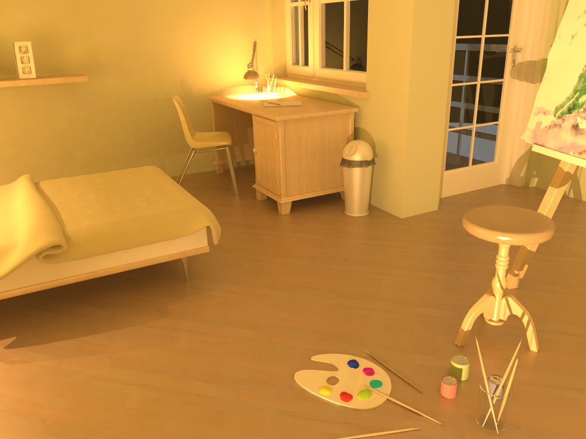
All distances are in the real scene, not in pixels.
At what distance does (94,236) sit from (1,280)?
43cm

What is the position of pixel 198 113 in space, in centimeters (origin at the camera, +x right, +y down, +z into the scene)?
(-88, -99, 471)

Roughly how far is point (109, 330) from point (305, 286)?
0.99 meters

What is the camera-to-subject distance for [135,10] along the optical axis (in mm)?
4188

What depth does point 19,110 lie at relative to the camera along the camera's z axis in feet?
13.1

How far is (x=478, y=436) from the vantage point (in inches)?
66.4

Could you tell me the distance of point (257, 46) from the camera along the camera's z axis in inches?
188

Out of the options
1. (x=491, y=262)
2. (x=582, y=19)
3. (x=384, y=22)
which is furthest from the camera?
(x=384, y=22)

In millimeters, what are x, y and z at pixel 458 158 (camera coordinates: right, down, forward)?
(1301, -479, 3985)

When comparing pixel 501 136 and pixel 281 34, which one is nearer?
pixel 501 136

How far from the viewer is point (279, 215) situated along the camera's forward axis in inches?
146

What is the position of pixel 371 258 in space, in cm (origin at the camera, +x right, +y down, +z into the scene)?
(46, 23, 300)

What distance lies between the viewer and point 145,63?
435 centimetres

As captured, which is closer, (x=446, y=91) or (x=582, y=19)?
(x=582, y=19)

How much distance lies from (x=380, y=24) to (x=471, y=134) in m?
1.18

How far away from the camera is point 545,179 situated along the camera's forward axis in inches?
162

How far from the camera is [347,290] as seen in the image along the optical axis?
8.67 ft

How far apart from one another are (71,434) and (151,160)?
10.5 ft

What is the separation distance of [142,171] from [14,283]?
1.23 meters

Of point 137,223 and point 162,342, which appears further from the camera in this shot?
point 137,223

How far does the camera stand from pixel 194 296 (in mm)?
2612

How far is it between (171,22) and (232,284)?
8.89 feet

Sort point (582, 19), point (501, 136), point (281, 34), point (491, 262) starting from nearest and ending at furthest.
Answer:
point (582, 19), point (491, 262), point (501, 136), point (281, 34)
